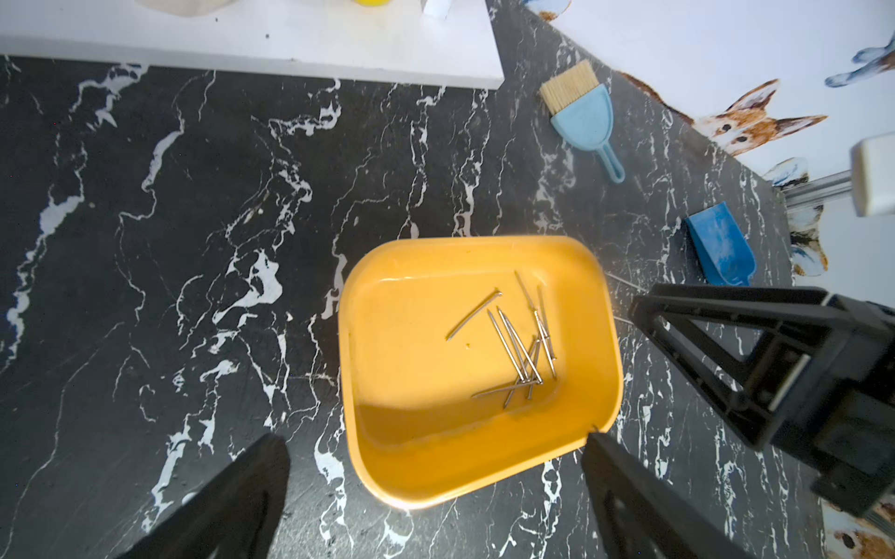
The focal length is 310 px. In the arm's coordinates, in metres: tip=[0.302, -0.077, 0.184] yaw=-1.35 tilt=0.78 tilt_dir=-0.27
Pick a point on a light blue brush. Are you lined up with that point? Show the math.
Light blue brush: pixel (576, 98)
Where the gripper would land if it went straight down: (347, 383)
Gap right in the picture ≈ 0.272 m
Gap up in the picture ≈ 0.319 m
Picture right, in the arm's axes = (cos(yaw), sin(yaw)) = (cos(-1.35), sin(-1.35)) = (0.219, -0.976)
Picture up, in the arm's axes = (-sin(yaw), cos(yaw)) = (0.976, 0.219)
Move = gap right × picture right + gap up × picture up = 0.272 × (0.219, -0.976) + 0.319 × (0.976, 0.219) = (0.371, -0.196) m
Goal = tip + move = (0.302, -0.077) + (0.371, -0.196) = (0.673, -0.273) m
Distance to move = √(0.371² + (-0.196)²) = 0.420 m
Lined up (within 0.02 m)? 0.420 ≥ 0.02, so no
